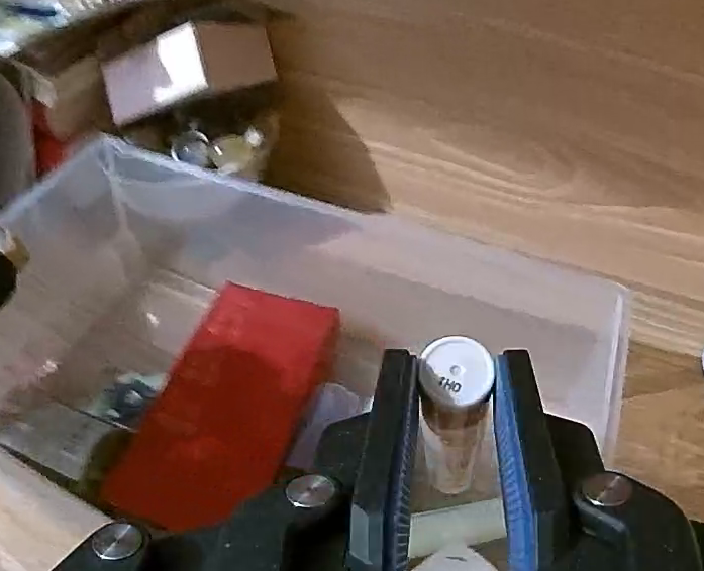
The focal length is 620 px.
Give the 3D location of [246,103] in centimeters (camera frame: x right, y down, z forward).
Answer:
(-6.4, -10.5, 35.2)

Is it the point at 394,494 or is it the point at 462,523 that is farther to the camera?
the point at 462,523

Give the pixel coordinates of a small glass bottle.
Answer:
[453,415]

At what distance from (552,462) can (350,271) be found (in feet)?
0.65

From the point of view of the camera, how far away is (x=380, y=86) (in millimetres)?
337

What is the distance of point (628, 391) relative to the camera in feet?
0.93

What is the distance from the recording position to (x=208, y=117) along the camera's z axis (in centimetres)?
33.8

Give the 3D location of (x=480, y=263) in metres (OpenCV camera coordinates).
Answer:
(0.051, -0.008, 0.244)

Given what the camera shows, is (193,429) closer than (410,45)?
Yes

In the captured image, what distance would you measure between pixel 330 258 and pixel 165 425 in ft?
0.34

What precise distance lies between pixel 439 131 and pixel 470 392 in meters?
0.25

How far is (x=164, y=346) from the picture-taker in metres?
0.30

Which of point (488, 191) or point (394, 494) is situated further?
point (488, 191)

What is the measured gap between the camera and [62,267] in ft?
0.94

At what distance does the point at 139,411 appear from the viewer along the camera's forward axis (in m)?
0.25

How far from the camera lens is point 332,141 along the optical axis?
0.38m

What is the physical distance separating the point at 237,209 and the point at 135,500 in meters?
0.14

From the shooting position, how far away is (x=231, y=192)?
27.5cm
